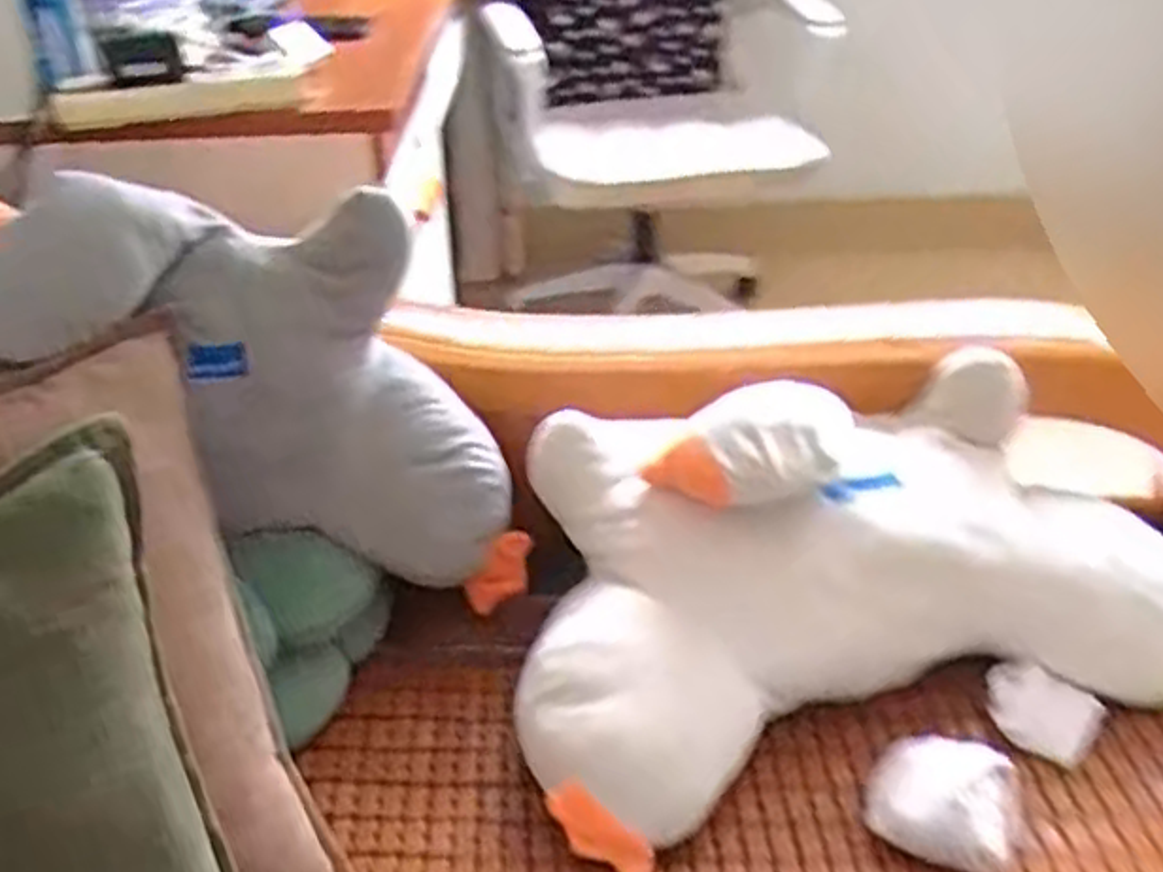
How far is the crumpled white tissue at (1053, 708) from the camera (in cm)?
78.2
